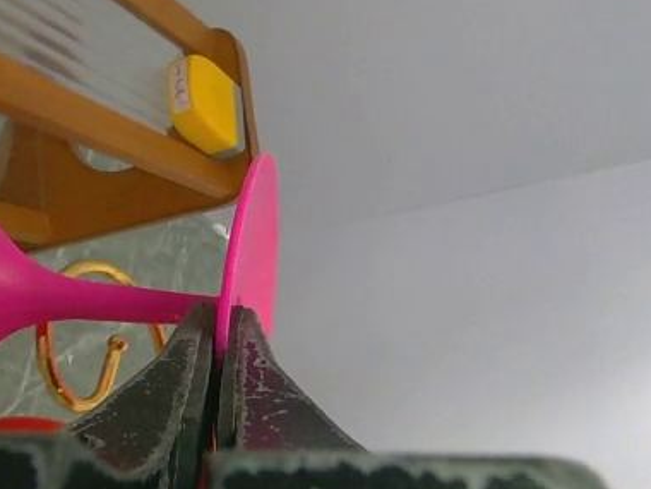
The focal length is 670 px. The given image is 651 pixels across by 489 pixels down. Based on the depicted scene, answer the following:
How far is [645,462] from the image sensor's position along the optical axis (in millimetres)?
812

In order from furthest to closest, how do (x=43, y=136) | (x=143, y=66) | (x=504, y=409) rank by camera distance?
(x=504, y=409) → (x=43, y=136) → (x=143, y=66)

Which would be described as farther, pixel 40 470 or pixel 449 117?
pixel 449 117

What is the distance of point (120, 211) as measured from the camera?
0.41 metres

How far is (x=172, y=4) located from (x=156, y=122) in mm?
77

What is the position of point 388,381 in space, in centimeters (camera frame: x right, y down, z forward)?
(8.4, 18.9, 94.1)

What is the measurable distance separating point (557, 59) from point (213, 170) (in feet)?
1.61

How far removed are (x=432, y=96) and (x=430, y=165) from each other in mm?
152

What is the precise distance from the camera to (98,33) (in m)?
0.30

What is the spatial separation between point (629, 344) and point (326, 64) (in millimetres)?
506

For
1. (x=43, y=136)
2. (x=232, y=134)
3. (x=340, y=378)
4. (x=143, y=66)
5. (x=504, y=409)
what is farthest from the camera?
(x=340, y=378)

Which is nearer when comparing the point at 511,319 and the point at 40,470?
the point at 40,470

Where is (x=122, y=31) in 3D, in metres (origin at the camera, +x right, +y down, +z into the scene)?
(-0.100, -0.105, 0.321)

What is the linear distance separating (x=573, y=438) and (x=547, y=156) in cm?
35.3

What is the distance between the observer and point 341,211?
1.01 meters

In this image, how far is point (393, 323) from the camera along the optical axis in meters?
0.97

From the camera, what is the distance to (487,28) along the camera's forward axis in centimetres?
67.1

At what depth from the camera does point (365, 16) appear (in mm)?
646

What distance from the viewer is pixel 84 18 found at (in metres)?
0.29

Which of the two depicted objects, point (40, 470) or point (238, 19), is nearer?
point (40, 470)

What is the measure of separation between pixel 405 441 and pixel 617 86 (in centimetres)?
50.5

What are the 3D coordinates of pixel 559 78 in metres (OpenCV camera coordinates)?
(0.252, -0.180, 0.752)

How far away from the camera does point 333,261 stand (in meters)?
1.03
